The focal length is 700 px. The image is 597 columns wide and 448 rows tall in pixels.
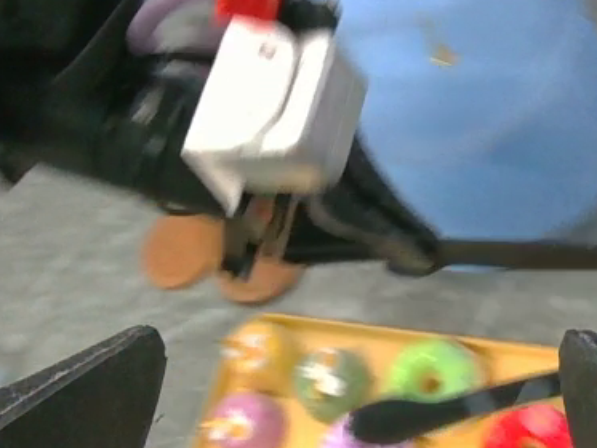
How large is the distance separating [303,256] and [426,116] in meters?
0.18

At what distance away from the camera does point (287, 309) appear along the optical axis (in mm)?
587

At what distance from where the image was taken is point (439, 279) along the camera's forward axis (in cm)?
53.4

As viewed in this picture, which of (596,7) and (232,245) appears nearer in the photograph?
(232,245)

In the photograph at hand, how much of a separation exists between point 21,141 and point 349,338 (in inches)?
12.33

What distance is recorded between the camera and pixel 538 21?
465 mm

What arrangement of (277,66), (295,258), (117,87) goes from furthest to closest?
(295,258), (117,87), (277,66)

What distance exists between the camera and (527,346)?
0.46 metres

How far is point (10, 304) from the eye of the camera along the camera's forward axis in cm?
75.3

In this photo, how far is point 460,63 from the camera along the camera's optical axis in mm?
490

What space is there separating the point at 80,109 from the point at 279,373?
0.31 m

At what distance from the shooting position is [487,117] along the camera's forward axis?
0.45 metres

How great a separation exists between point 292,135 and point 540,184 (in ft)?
1.21

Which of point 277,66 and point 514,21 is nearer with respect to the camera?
point 277,66

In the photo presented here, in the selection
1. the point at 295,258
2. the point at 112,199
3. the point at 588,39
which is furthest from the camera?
the point at 112,199

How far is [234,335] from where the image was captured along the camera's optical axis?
55.3cm

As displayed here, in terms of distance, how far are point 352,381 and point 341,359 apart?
0.02m

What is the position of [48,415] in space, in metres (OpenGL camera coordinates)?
(-0.037, -0.029, -0.108)

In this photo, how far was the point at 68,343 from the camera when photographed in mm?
687

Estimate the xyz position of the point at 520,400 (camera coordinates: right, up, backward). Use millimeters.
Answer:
(143, -113, -427)

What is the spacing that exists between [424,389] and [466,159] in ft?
0.53

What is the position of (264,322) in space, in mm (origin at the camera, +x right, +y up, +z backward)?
(-25, -78, -557)

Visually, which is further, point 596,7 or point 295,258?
point 596,7
